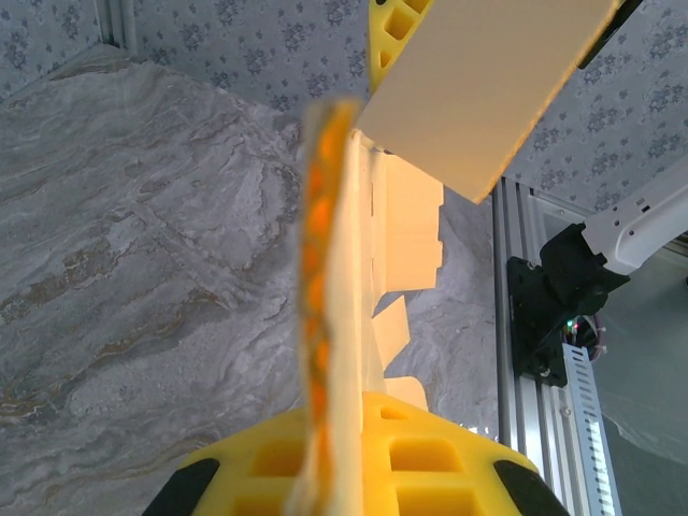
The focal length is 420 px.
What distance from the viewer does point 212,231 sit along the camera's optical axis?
518 mm

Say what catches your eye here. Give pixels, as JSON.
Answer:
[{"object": "card", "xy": [335, 270]}]

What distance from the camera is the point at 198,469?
6.1 cm

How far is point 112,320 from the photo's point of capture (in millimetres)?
413

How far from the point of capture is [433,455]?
0.230ft

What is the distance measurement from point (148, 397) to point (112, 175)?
0.970 ft

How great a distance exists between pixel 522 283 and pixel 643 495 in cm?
28.0

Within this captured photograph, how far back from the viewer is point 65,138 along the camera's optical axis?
0.54m

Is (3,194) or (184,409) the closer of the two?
(184,409)

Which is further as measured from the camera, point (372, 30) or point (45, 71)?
point (45, 71)

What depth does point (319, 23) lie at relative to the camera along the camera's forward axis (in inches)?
26.27

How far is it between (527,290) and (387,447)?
55.8cm

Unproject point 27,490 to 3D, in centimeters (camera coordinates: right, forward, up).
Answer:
(-24.3, 31.5, -17.5)

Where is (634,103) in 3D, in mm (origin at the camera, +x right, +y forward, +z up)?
(449, 656, 244)

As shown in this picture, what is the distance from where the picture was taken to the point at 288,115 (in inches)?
28.18

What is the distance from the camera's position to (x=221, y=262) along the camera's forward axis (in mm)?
493

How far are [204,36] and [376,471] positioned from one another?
82.0 centimetres

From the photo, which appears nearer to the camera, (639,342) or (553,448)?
(553,448)
